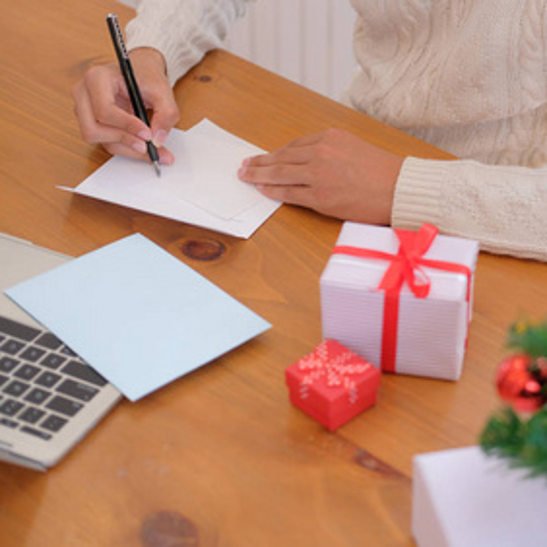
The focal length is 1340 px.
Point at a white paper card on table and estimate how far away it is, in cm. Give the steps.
Pixel: (136, 315)
Edges: (8, 289), (264, 330)
Size in the image = sqrt((264 - 8)^2 + (330 - 289)^2) = 259 px
Actual size: about 18.7 cm
Depth = focal length * actual size / size in the image = 1340 * 18.7 / 259 = 96.7 cm
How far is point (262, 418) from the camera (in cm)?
90.5
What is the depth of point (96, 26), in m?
1.309
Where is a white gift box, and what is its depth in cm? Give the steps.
Pixel: (414, 313)
Edges: (334, 253), (464, 344)
Size in the image = sqrt((464 - 334)^2 + (344 - 253)^2) = 159 px
Actual size: about 10.9 cm
Depth = focal length * actual size / size in the image = 1340 * 10.9 / 159 = 91.9 cm
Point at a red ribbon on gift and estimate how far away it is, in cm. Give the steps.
Pixel: (406, 276)
Edges: (383, 369), (421, 225)
Size in the image = sqrt((421 - 383)^2 + (369 - 225)^2) = 149 px
Actual size: about 10.2 cm
Depth = focal length * actual size / size in the image = 1340 * 10.2 / 149 = 91.7 cm
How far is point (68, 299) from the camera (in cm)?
96.5
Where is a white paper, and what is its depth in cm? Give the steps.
Pixel: (189, 183)
Edges: (74, 189), (280, 202)
Size in the image = sqrt((280 - 74)^2 + (202 - 189)^2) = 206 px
Actual size: about 16.7 cm
Depth = focal length * actual size / size in the image = 1340 * 16.7 / 206 = 108.6 cm
